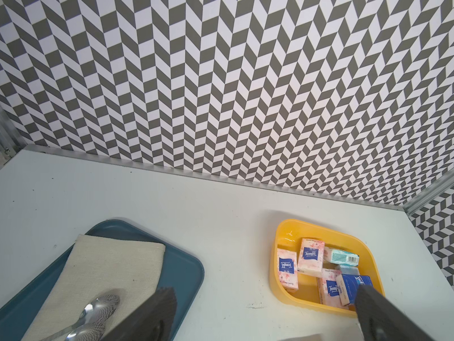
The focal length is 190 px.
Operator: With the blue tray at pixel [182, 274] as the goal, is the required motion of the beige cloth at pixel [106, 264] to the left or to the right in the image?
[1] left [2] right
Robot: [2] right
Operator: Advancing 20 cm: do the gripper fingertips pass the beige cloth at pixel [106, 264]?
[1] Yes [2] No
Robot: [1] Yes
